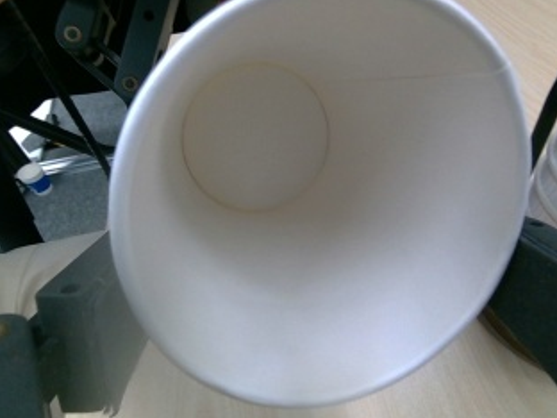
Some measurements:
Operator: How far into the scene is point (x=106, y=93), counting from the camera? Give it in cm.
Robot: 166.5 centimetres.
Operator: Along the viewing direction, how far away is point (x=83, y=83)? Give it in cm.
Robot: 138.7 centimetres.
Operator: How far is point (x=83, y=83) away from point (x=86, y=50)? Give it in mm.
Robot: 1467 millimetres.
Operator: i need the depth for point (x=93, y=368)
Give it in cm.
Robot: 6.6 centimetres.
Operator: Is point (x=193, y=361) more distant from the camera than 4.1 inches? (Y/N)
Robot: N.
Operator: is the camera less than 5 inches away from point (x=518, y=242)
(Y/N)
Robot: Y.
